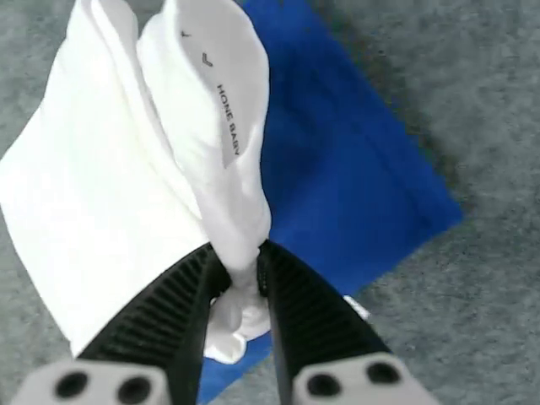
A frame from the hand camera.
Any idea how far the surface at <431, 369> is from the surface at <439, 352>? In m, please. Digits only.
0.012
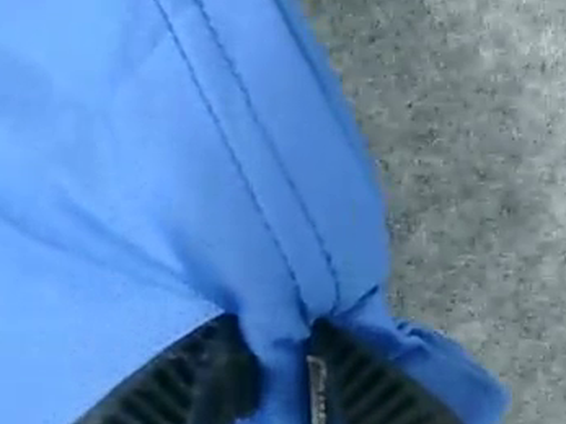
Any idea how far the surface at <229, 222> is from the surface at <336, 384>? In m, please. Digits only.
0.033
